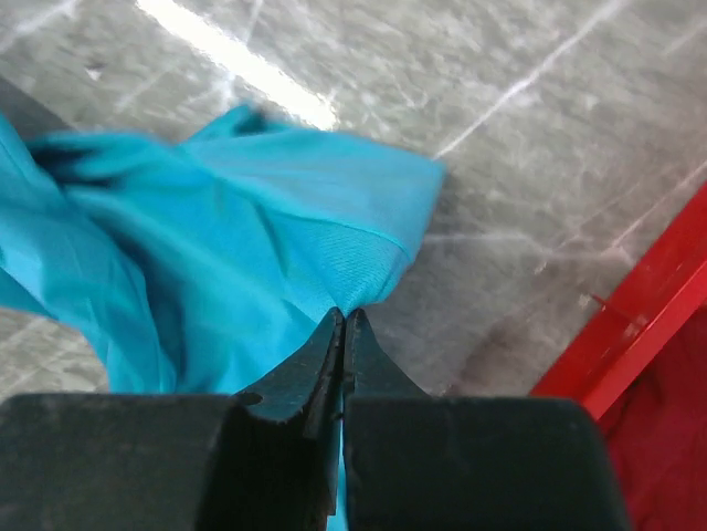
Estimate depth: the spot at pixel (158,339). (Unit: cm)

Somewhere near 26.7 centimeters.

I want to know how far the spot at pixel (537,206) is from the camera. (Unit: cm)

It's roughly 27.8 centimeters from the lens.

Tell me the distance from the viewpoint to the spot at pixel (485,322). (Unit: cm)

Roughly 29.6 centimeters from the viewpoint.

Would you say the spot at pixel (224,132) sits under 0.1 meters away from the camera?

No

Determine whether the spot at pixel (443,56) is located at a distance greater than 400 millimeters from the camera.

No

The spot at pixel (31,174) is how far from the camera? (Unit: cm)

23.9 centimeters.

